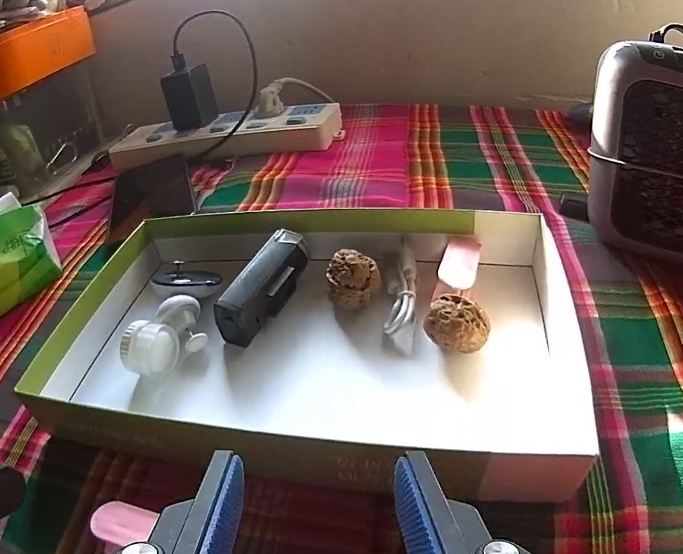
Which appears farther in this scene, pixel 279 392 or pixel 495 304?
pixel 495 304

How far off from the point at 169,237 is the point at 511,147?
12.22 inches

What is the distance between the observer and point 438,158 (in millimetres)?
398

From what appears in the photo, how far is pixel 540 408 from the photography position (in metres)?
0.183

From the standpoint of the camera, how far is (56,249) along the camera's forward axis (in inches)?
12.86

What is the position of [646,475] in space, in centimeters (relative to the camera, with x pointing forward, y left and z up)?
(14.9, -12.5, -7.4)

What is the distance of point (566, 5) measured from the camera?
0.441m

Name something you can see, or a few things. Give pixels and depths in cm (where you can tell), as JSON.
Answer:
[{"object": "grey heater", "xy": [678, 154], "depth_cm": 21.0}, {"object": "white cable", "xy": [400, 307]}]

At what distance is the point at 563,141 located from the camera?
424 millimetres

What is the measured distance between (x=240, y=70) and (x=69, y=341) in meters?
0.466

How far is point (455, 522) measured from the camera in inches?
3.28

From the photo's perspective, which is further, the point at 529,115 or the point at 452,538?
the point at 529,115

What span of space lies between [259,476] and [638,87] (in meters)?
0.269

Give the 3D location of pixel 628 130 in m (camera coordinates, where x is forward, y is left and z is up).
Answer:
(0.220, -0.159, 0.087)

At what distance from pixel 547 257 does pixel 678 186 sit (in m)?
0.101

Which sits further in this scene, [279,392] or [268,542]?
[279,392]

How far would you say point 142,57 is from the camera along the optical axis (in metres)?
0.564

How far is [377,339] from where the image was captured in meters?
0.227
